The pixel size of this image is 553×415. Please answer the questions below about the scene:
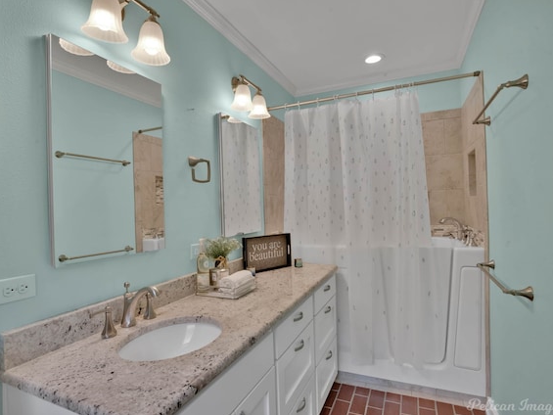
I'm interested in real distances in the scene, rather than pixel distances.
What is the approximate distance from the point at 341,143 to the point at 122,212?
1614mm

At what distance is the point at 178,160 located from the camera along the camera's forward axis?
162 cm

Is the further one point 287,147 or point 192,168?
point 287,147

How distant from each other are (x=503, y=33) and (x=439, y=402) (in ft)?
7.26

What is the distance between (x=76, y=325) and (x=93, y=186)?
51 cm

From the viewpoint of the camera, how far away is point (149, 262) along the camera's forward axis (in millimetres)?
1411

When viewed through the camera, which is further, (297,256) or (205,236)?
(297,256)

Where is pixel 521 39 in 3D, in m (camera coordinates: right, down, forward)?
(0.97, -0.67, 1.25)

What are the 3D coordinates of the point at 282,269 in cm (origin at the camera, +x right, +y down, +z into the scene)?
(4, 46, 226)

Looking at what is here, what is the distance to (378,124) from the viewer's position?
7.25 feet

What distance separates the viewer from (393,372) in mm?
2223

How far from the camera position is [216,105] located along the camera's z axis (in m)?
1.99

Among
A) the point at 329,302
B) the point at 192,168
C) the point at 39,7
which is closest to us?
the point at 39,7

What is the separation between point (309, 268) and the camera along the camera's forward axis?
2.23 meters

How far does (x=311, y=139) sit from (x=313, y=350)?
1528 mm

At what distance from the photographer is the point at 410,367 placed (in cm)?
219

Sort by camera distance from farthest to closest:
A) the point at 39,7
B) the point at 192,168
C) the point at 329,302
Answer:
1. the point at 329,302
2. the point at 192,168
3. the point at 39,7

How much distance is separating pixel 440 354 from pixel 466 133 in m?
1.82

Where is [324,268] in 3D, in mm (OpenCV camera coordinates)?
(343, 442, 2209)

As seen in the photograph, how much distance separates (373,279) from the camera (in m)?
2.23

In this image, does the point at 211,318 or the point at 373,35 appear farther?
the point at 373,35

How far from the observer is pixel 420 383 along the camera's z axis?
2.17m

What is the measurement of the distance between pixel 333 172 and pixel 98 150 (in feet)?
5.49
